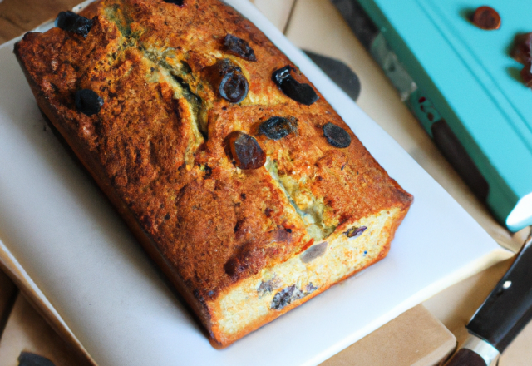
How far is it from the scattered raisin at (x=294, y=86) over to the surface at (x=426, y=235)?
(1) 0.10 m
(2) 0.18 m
1
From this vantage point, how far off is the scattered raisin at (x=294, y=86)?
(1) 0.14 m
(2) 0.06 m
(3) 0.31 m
3
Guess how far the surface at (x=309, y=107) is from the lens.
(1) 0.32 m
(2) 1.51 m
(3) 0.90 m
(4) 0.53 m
1
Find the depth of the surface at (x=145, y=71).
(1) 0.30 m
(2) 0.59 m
1
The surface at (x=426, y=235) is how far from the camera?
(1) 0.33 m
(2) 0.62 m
1
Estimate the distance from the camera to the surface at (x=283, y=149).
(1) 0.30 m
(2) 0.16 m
1
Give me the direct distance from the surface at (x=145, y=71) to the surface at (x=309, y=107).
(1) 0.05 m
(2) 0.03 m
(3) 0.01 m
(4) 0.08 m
4
